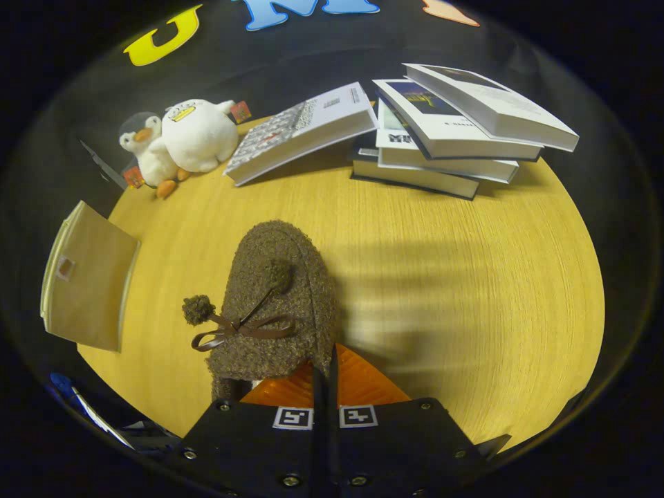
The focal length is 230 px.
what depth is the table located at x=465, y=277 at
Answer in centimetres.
20.7 centimetres
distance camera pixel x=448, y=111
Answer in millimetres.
188 millimetres
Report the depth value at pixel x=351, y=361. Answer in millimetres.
117 millimetres
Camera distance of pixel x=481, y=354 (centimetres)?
16.4 centimetres
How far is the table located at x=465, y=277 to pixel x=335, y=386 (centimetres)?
18.6 centimetres
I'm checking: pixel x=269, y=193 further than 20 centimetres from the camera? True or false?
true
